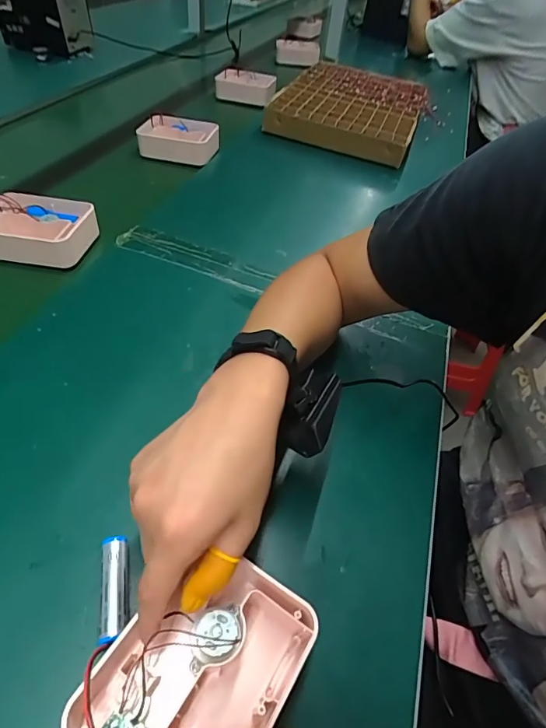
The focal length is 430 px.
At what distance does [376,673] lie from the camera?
300 mm

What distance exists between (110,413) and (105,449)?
0.04 meters

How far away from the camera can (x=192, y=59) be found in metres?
1.24

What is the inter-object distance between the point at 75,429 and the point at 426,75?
1.43 m

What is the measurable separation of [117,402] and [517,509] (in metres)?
0.35

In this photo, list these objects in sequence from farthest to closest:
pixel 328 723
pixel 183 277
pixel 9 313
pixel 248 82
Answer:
1. pixel 248 82
2. pixel 183 277
3. pixel 9 313
4. pixel 328 723

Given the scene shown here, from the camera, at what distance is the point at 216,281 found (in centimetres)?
54.3

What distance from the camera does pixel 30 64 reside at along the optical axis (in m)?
1.05

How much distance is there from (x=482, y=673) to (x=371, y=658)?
0.462 feet

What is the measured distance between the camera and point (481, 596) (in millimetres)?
386

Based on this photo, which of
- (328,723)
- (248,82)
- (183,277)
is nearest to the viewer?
(328,723)

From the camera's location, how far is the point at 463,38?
1.28 metres

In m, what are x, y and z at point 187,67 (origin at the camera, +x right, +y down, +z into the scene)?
(-0.238, -0.828, 1.213)

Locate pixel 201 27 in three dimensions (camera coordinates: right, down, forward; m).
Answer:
(-0.224, -1.048, 1.354)

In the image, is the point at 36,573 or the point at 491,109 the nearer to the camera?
the point at 36,573

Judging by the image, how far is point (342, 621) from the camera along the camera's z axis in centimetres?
31.7

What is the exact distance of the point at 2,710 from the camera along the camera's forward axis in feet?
0.85

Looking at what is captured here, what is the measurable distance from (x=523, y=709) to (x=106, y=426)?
16.46 inches

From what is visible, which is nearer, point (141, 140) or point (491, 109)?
point (141, 140)

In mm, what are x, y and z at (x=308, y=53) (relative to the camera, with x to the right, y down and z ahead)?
(106, -932, 1304)

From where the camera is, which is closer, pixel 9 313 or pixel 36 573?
pixel 36 573

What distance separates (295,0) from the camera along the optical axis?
1859mm

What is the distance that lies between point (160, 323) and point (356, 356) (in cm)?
22.1
